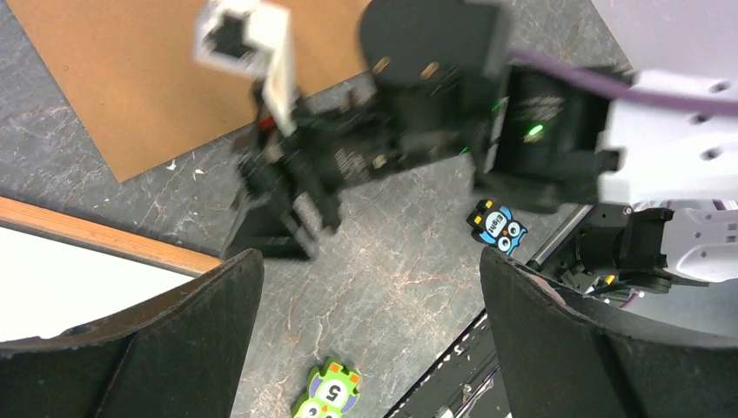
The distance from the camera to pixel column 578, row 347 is 3.0 inches.
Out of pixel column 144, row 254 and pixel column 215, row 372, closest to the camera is pixel column 215, row 372.
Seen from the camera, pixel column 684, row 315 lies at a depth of 22.2 inches.
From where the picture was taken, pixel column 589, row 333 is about 2.9 inches away.
